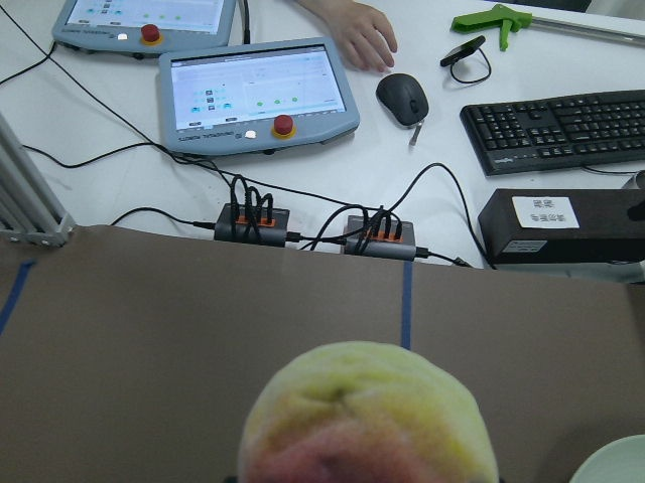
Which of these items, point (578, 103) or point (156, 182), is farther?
point (578, 103)

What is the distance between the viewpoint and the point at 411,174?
0.717 m

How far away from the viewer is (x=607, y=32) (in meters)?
0.925

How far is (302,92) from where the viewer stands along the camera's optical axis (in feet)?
2.453

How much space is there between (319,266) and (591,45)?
78.5 cm

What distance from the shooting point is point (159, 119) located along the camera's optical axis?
744 mm

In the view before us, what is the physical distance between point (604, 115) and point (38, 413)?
89.9 centimetres

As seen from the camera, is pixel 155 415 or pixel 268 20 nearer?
pixel 155 415

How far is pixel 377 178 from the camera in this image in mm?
709

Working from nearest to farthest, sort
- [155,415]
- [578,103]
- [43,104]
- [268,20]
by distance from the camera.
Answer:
[155,415]
[43,104]
[578,103]
[268,20]

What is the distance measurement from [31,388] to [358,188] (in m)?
0.471

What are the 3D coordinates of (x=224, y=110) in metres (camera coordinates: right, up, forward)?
(-0.152, 0.201, 0.719)

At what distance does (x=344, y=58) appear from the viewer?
83.2cm

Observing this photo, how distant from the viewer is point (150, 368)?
44.1 centimetres

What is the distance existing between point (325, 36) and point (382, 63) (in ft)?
0.428

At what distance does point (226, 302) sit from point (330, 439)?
325mm

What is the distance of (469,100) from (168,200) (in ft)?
1.742

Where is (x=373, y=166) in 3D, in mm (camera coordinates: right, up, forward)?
(78, 114, 719)

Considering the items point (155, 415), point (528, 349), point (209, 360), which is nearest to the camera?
point (155, 415)

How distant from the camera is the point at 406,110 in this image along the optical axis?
75.8 centimetres

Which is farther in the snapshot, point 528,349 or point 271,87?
point 271,87

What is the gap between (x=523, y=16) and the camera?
0.902 m

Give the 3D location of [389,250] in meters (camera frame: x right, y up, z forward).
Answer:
(0.088, -0.014, 0.610)
